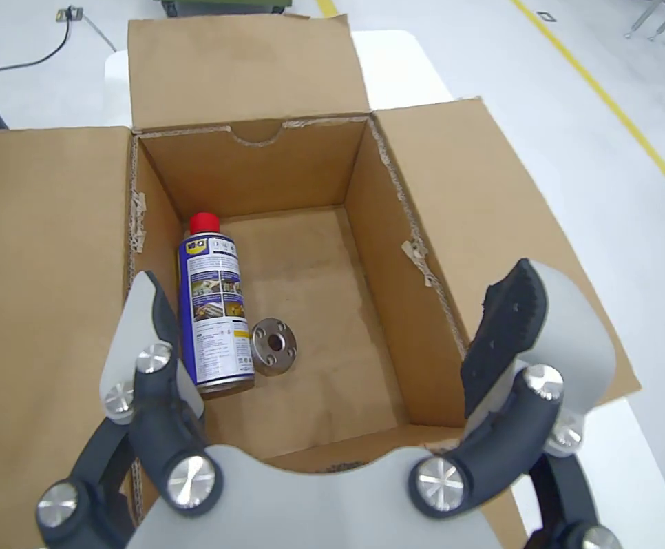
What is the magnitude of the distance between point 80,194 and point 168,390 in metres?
0.24

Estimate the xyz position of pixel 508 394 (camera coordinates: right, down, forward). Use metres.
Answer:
(0.041, 0.028, 0.076)

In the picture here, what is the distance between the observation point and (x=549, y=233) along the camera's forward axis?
11.04 inches

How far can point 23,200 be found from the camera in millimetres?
233

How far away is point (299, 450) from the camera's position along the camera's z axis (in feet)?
1.12

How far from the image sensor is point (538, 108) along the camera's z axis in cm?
168.6

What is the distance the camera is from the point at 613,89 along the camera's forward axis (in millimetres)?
1882

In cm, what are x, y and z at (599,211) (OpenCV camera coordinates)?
(122.5, -28.6, 143.9)

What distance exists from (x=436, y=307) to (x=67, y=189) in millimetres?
305

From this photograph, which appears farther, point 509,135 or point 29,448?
point 509,135

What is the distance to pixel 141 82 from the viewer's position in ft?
0.95

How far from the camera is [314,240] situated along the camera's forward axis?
0.43m

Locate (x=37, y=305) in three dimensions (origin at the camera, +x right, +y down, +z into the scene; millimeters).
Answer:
(-195, 21, 208)

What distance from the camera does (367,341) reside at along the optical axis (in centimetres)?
39.2

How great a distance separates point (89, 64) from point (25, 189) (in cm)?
164.4

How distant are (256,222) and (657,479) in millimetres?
598

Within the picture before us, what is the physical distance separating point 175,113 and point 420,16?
226.1 cm

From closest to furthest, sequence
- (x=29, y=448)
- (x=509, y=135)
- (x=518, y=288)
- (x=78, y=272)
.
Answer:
(x=518, y=288) → (x=29, y=448) → (x=78, y=272) → (x=509, y=135)

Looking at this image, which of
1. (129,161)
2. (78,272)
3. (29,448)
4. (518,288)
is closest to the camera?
(518,288)

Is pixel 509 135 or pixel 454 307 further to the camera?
pixel 509 135

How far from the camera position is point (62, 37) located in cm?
138.9

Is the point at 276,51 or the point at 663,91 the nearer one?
the point at 276,51

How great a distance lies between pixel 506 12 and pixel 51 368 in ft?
9.76
